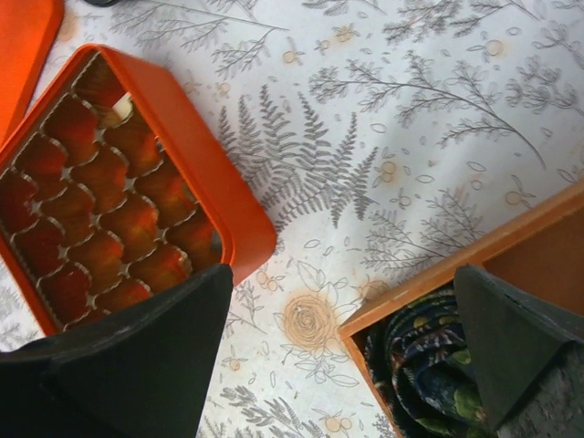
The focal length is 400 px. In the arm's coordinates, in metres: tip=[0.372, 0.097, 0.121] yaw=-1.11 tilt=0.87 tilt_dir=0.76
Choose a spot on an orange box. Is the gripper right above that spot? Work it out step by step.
Orange box: pixel (100, 192)
Going straight down, the gripper lands at: (403, 241)
Gap right in the picture ≈ -0.226 m
Gap up in the picture ≈ 0.034 m
Picture right, in the arm's axes = (cos(yaw), sin(yaw)) = (cos(-1.11), sin(-1.11)) = (0.445, -0.896)
Picture up, in the arm's axes = (-sin(yaw), cos(yaw)) = (0.896, 0.445)
Move = gap right · picture right + gap up · picture up = -0.226 · (0.445, -0.896) + 0.034 · (0.896, 0.445) = (-0.070, 0.218) m
Goal = tip + move = (0.372, 0.097) + (-0.070, 0.218) = (0.302, 0.315) m
Distance to move = √((-0.070)² + 0.218²) = 0.229 m
Lined up (within 0.02 m)? 0.229 ≥ 0.02, so no
